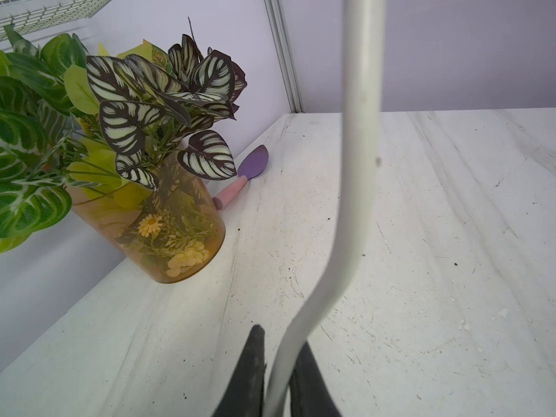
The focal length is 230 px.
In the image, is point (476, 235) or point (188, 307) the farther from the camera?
point (188, 307)

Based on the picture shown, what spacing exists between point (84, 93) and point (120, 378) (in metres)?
0.30

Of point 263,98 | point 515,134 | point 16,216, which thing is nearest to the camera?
point 16,216

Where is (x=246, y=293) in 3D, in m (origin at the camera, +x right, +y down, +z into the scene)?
(-0.043, 0.106, 0.314)

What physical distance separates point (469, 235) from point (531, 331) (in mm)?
104

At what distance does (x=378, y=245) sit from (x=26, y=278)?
518 millimetres

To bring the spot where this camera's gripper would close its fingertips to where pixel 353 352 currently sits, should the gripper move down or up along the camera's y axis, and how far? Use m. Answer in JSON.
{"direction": "down", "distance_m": 0.083}

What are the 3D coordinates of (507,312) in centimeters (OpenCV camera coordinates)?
(21.3, 9.1, 21.7)

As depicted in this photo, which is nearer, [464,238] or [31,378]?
[464,238]

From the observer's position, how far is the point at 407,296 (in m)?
0.25

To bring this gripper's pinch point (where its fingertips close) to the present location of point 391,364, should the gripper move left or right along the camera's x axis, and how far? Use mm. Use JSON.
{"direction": "right", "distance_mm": 103}

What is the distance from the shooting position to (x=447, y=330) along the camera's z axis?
0.22 metres

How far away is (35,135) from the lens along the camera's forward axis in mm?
179

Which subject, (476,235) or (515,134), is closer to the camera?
(476,235)

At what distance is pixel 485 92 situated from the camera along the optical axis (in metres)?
0.48

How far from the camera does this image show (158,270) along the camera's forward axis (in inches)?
13.59

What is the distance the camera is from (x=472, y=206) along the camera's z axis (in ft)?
1.01

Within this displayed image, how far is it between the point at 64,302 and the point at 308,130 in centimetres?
58.9

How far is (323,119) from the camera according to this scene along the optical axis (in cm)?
62.8

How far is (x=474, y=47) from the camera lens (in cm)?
44.8

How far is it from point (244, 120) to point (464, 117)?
48.7cm

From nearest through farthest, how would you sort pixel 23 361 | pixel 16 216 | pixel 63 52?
pixel 16 216
pixel 63 52
pixel 23 361

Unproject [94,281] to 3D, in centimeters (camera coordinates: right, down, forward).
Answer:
(-32.9, 12.3, 42.4)

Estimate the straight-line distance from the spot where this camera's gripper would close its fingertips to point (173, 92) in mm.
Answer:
194

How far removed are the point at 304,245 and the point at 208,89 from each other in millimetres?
223

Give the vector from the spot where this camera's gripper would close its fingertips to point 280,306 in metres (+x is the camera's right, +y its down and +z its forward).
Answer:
(0.002, 0.063, 0.192)

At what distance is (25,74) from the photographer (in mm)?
181
